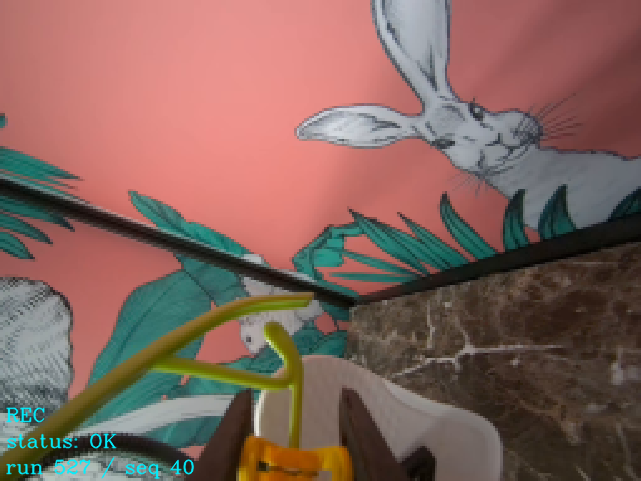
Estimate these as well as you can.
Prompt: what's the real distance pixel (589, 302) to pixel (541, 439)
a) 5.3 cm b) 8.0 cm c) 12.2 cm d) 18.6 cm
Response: c) 12.2 cm

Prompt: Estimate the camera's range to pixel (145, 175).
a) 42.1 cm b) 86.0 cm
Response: a) 42.1 cm

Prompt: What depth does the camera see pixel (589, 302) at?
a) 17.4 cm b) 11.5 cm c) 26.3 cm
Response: c) 26.3 cm

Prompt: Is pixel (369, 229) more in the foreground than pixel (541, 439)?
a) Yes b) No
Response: b) No

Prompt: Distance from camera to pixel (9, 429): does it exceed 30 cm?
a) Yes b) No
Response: a) Yes

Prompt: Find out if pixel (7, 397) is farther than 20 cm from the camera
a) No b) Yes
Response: b) Yes

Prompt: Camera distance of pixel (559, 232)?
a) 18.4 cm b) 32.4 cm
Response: b) 32.4 cm

